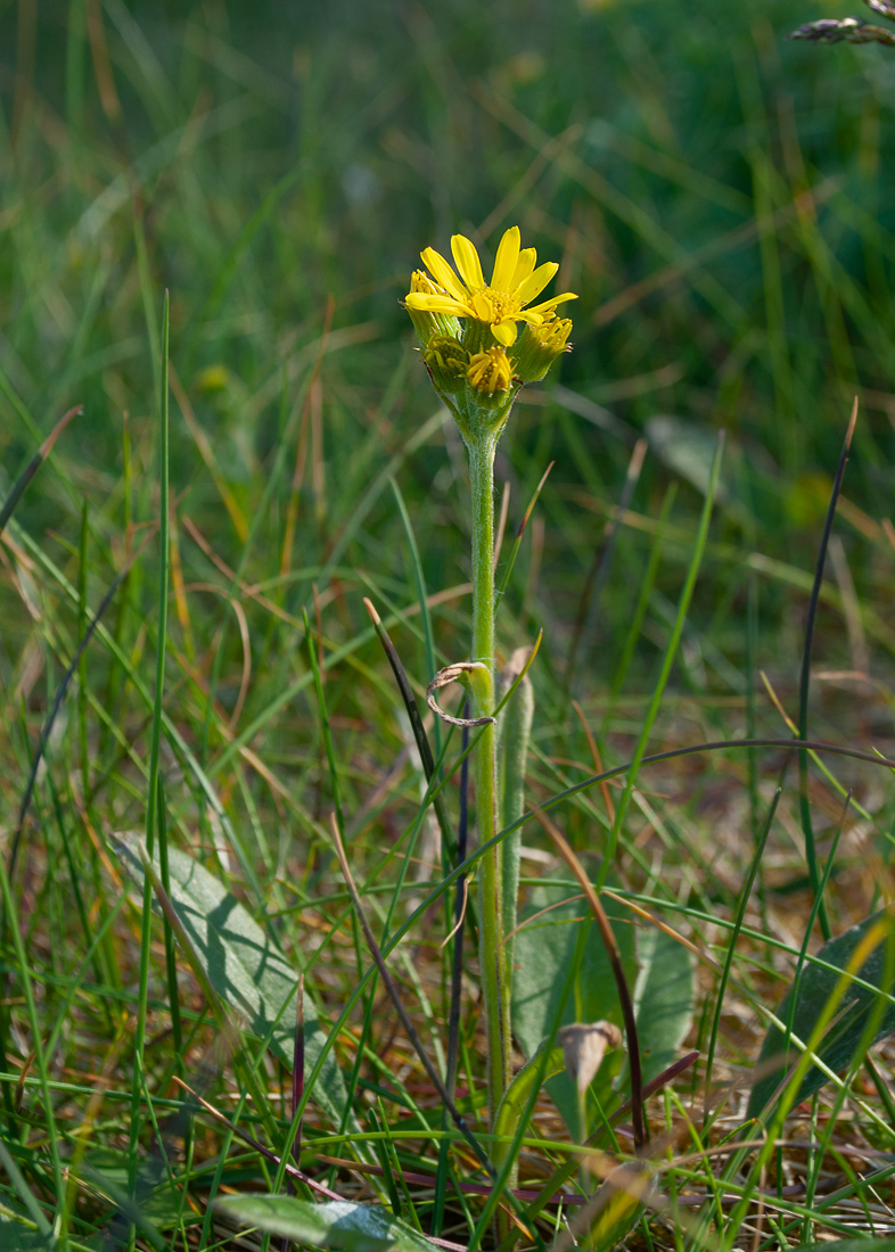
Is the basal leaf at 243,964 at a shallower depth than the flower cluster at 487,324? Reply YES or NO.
NO
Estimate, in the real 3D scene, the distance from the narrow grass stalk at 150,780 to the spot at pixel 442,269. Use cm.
About 7.6 centimeters.
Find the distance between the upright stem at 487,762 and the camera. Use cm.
Maybe 17.6 centimeters.
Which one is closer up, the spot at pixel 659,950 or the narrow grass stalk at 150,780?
The narrow grass stalk at 150,780 is the nearer one.
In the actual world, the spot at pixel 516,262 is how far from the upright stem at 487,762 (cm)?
approx 6.4 centimeters
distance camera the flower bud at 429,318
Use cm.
I'd say 17.4 centimeters.
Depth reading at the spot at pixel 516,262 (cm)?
Close to 17.6 centimeters.
